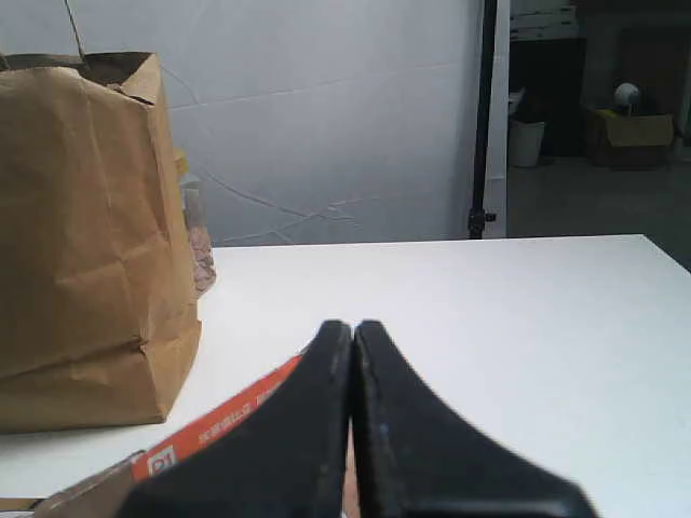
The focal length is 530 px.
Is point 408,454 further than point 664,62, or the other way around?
point 664,62

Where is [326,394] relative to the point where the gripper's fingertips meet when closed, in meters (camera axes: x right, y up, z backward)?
(-0.004, 0.009, 0.038)

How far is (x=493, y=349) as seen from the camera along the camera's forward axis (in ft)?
1.58

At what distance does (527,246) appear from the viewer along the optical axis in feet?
2.21

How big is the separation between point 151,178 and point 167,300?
0.339 ft

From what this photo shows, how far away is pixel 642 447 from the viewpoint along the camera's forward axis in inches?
14.62

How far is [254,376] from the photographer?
463mm

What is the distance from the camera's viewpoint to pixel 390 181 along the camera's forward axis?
38.53 inches

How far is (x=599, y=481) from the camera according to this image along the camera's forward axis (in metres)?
0.35

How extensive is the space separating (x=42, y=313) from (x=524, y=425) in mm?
350

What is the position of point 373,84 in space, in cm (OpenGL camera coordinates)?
(4.9, 26.2, -91.3)

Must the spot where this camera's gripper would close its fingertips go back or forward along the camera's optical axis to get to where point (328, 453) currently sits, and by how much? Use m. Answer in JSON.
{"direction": "back", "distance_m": 0.055}

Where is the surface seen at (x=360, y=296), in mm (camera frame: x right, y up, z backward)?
(17, -64, -577)

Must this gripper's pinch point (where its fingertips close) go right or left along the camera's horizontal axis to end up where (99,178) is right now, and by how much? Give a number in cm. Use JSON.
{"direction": "left", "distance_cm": 16.3}

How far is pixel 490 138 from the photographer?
3.136 feet

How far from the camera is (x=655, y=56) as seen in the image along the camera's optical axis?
2.98m

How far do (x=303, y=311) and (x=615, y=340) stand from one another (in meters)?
0.30

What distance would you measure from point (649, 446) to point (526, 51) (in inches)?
118.92

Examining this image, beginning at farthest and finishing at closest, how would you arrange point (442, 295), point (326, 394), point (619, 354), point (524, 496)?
point (442, 295) → point (619, 354) → point (326, 394) → point (524, 496)

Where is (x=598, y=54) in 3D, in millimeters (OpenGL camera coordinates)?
(1414, 1018, -2986)

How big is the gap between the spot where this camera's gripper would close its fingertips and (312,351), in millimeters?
26

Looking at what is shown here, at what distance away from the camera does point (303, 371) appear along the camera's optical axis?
9.1 centimetres

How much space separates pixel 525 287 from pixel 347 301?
0.638 feet

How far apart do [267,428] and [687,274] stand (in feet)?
2.12

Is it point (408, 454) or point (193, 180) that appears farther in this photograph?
point (193, 180)

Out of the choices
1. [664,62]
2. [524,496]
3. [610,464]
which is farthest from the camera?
[664,62]

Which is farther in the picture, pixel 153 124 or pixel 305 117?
pixel 305 117
